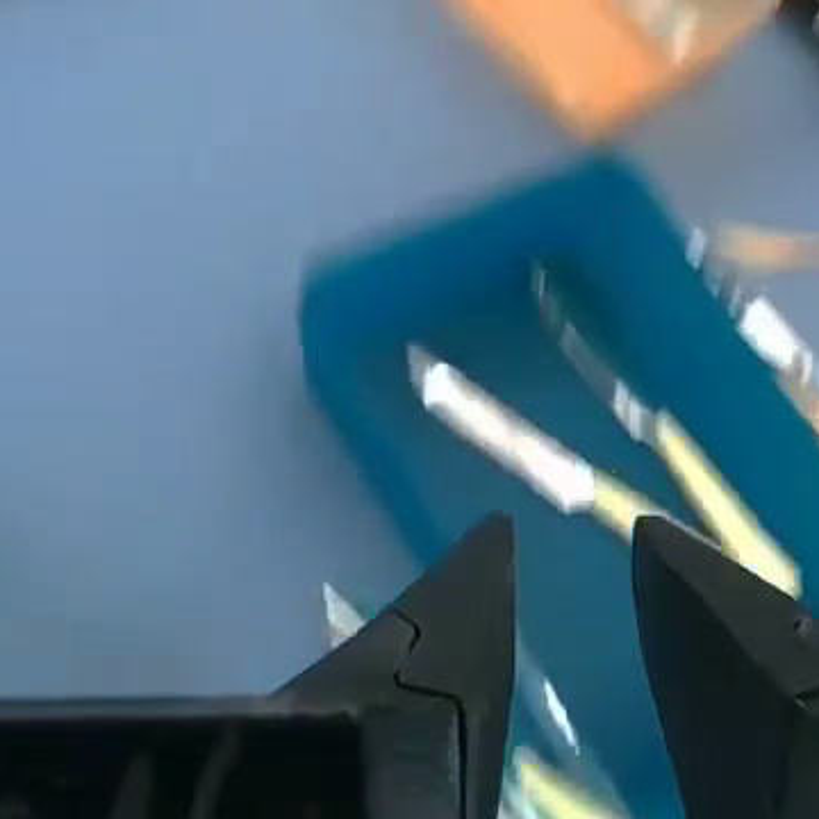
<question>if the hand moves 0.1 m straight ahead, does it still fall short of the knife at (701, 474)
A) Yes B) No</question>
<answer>A) Yes</answer>
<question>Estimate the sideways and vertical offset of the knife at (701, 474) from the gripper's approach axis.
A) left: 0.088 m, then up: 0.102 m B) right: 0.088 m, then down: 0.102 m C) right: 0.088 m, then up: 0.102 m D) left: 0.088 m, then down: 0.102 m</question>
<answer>B) right: 0.088 m, then down: 0.102 m</answer>
